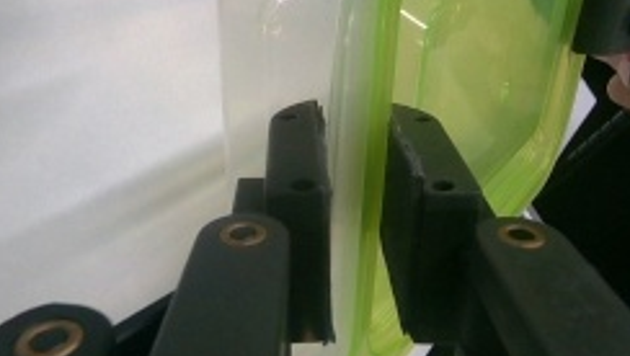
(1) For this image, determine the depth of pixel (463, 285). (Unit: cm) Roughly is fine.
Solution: 8 cm
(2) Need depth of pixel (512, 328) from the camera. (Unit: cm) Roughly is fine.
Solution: 6 cm
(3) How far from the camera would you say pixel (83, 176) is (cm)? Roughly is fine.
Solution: 16 cm
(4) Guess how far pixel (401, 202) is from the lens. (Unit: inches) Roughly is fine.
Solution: 4 in
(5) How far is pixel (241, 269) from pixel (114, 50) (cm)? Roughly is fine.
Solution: 14 cm
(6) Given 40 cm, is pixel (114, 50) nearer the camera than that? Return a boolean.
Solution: true
